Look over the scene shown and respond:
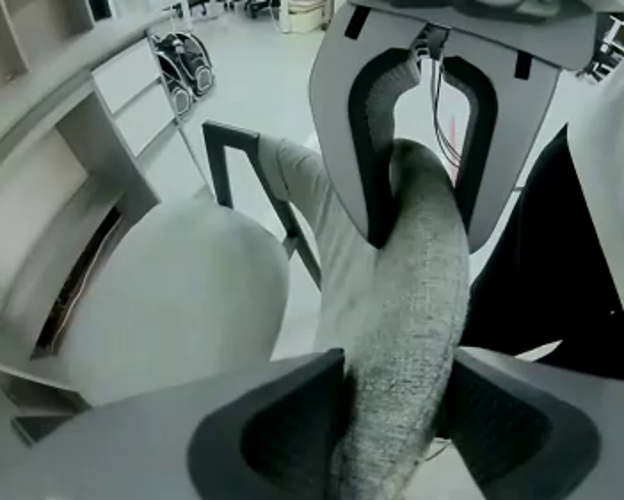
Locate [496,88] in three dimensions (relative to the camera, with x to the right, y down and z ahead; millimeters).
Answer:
(77, -70, 83)

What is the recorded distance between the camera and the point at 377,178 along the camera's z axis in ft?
0.408

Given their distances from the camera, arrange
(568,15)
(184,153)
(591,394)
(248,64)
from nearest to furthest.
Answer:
(591,394), (568,15), (184,153), (248,64)

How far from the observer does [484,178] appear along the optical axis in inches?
3.93

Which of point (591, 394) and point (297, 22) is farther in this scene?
point (297, 22)

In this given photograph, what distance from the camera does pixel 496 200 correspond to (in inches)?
3.98

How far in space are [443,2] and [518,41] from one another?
3.8 cm

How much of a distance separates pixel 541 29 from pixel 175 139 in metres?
1.017

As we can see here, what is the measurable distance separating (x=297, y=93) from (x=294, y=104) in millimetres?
134

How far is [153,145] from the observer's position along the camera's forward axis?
30.89 inches

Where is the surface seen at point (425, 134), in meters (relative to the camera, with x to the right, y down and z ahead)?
(0.634, -0.669, 1.342)

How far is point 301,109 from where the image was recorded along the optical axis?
5.035 feet

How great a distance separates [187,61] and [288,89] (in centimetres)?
66.7

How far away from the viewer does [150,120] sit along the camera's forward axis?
2.377ft

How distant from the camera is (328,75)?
11.0 centimetres

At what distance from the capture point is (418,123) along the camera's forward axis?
1.389m

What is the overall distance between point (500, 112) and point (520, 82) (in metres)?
0.017

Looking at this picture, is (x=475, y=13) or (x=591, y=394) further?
(x=475, y=13)

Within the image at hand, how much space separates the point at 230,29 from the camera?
2.365 m

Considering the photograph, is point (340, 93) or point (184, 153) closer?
point (340, 93)

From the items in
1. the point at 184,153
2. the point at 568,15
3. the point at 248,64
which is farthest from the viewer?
the point at 248,64

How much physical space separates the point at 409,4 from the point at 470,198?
3.74 inches

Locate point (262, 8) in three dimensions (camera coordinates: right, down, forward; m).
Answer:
(-0.803, -2.903, 2.603)
